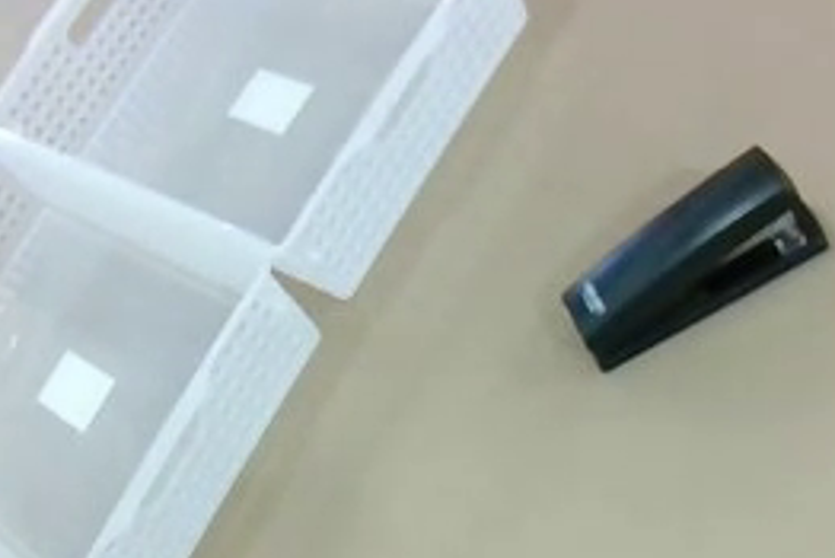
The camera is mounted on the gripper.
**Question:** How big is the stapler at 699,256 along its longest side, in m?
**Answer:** 0.11 metres

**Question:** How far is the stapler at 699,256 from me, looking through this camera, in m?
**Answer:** 0.48 metres

